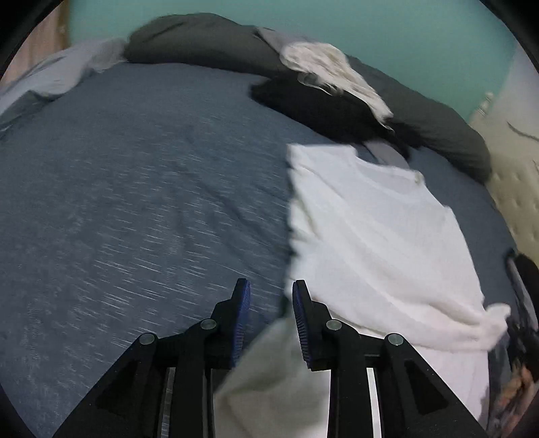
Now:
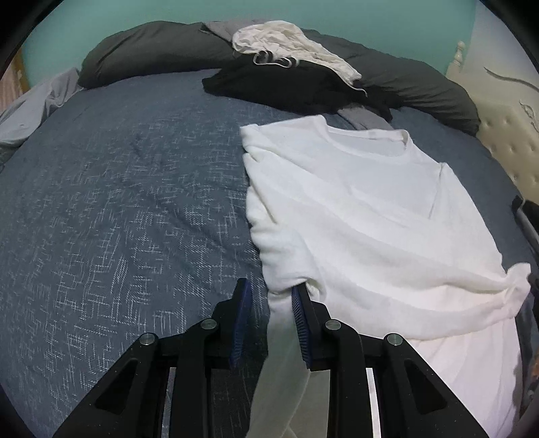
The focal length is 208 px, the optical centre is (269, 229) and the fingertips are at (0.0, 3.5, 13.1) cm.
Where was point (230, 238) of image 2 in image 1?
[275, 237]
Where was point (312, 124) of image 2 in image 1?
[344, 153]
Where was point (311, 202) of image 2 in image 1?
[340, 222]
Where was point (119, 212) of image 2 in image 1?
[175, 193]
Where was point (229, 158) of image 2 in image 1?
[275, 169]
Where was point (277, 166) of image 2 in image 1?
[316, 186]
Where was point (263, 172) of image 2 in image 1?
[306, 189]
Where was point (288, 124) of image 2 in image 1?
[326, 149]
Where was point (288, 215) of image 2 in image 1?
[322, 228]
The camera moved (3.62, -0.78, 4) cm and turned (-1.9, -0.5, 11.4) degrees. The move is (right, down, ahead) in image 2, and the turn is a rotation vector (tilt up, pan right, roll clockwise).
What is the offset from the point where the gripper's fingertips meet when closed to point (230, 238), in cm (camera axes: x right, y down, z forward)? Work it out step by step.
Same point in image 1: (275, 237)
Lens distortion: small
Corrected for the turn = (275, 237) rotated by (1.9, 0.5, -11.4) degrees = (278, 229)
Shift in x = 278 - 230 = 48 px
Pixels from centre = 278 - 269 = 9 px
Depth = (focal length × move right - pixels from centre × move ahead) / shift = (208 × 3.62 - 9 × 4) / 48 = (752.96 - 36) / 48 = 716.96 / 48 = 14.9 cm
Right of the camera = (x - centre x) × depth / focal length = (230 - 269) × 14.9 / 208 = -2.8 cm
Down from the camera = (y - centre y) × depth / focal length = (238 - 229) × 14.9 / 208 = 0.6 cm
Offset = (right, down, depth) - fingertips = (-2.8, 0.6, 14.9) - (0.0, 3.5, 13.1) = (-2.8, -2.9, 1.8) cm
Would the fingertips close on that exact spot? no
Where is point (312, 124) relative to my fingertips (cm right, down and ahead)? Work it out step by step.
Same point in image 1: (344, 153)
Lens distortion: too large to triangulate
Depth by eye ≈ 25.8 cm
Right of the camera ≈ 5.9 cm
Down from the camera ≈ -14.6 cm
Offset = (right, down, depth) - fingertips = (5.9, -14.6, 25.8) - (0.0, 3.5, 13.1) = (5.9, -18.1, 12.7) cm
Would the fingertips close on that exact spot? no
